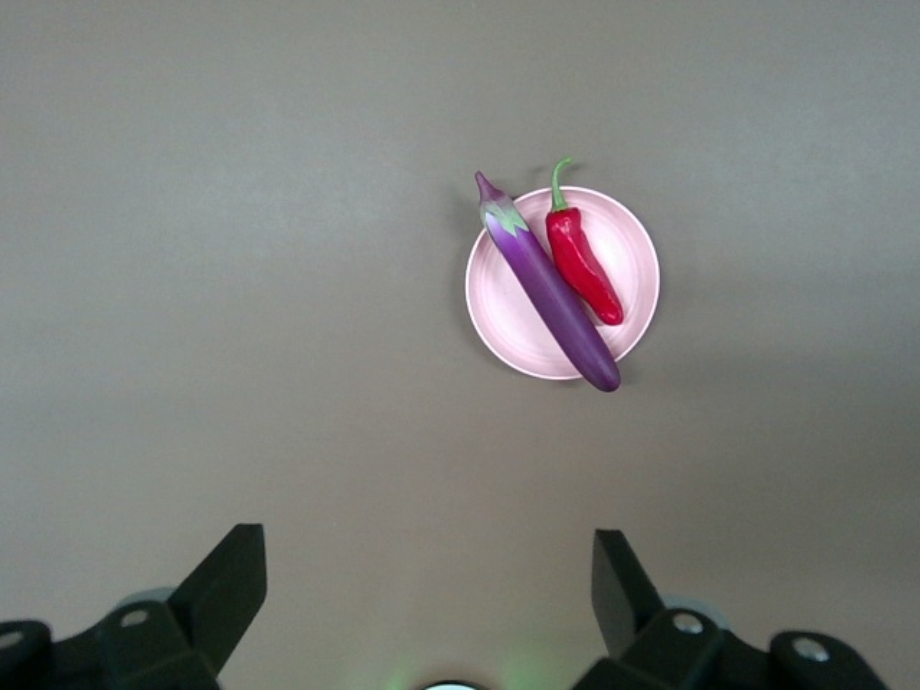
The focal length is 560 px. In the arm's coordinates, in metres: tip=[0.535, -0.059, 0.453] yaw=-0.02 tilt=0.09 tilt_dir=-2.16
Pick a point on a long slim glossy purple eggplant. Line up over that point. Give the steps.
Long slim glossy purple eggplant: at (557, 302)
Going straight down, the gripper lands at: (476, 338)
Gap right in the image ≈ 0.082 m
Gap up in the image ≈ 0.044 m
Image right, in the arm's axes = (cos(yaw), sin(yaw)) = (cos(-0.02), sin(-0.02)) = (1.000, -0.020)
Image up, in the arm's axes = (-sin(yaw), cos(yaw)) = (0.020, 1.000)
Move = gap right * image right + gap up * image up = 0.082 * (1.000, -0.020) + 0.044 * (0.020, 1.000) = (0.083, 0.042) m
Goal = tip + move = (0.535, -0.059) + (0.083, 0.042) = (0.618, -0.017) m
Length of the move = sqrt(0.083^2 + 0.042^2) = 0.093 m
Lined up already (within 0.02 m)? 0.093 >= 0.02, so no
